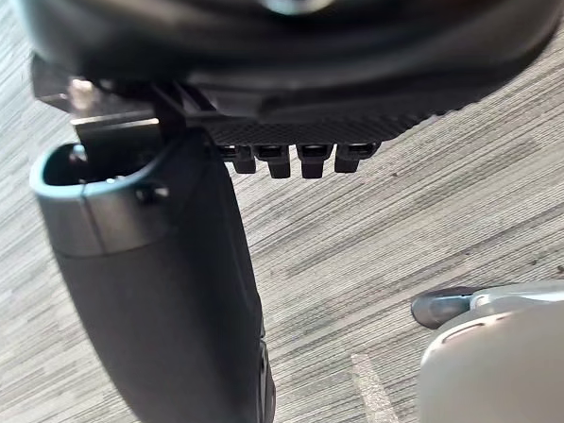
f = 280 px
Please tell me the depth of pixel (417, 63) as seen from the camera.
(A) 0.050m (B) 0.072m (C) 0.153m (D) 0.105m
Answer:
A
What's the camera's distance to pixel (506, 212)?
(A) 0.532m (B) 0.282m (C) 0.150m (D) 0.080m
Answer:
A
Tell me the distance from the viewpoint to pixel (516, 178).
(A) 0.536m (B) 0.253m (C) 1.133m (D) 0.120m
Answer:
A
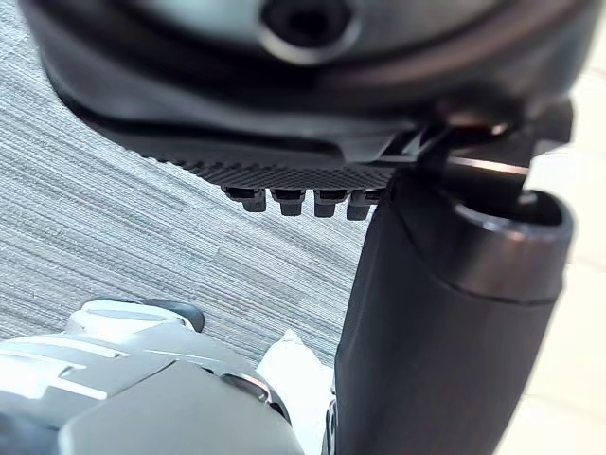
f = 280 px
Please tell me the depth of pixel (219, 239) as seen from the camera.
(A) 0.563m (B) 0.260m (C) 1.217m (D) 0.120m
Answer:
A
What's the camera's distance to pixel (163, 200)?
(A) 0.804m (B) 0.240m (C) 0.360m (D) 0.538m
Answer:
D
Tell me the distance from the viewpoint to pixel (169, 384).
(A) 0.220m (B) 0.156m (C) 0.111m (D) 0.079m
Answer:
D
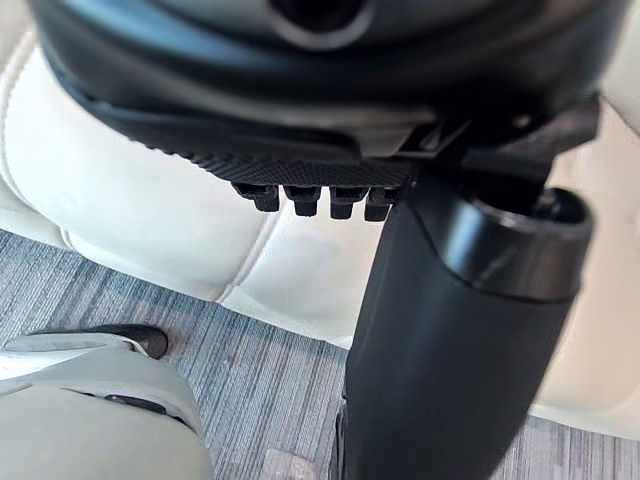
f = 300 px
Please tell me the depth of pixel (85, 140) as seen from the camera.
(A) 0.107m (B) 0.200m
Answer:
B
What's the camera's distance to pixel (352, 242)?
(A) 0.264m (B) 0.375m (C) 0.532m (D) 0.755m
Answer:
A
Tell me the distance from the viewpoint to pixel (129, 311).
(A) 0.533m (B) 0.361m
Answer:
A
